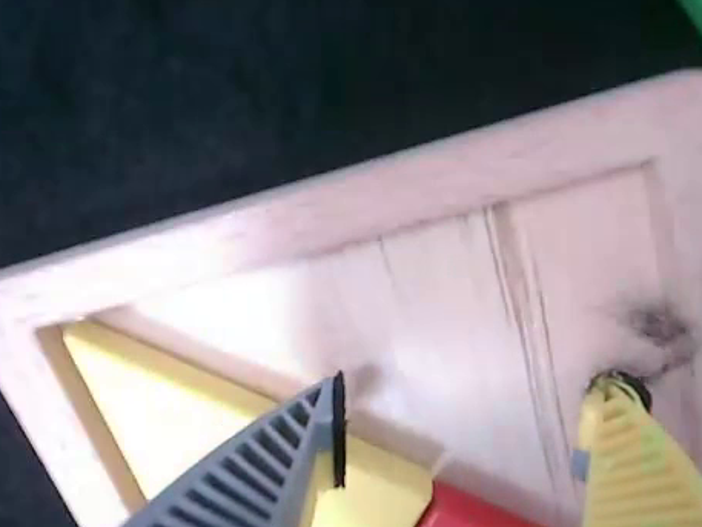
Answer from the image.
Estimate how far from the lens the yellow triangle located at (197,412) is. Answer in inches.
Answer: 4.8
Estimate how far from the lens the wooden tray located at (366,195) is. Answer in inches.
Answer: 4.1
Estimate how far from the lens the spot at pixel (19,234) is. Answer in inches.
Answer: 4.5
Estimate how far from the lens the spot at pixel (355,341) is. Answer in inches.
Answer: 4.6
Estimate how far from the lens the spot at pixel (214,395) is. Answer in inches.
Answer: 4.7
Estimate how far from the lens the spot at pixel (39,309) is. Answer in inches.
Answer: 4.5
